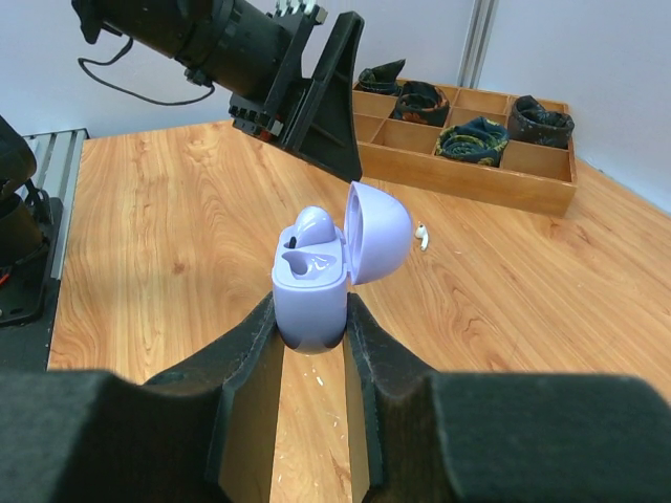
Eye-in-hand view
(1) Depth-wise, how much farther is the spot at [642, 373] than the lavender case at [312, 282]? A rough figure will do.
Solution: Approx. 0.24 m.
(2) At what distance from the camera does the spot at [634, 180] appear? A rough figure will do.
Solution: Approx. 0.58 m.
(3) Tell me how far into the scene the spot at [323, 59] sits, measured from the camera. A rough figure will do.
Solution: Approx. 0.27 m.
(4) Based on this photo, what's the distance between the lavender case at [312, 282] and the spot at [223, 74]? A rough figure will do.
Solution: Approx. 0.21 m.
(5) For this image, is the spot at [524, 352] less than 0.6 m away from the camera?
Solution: Yes.
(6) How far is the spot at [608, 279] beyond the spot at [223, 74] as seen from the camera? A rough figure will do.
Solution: Approx. 0.16 m.
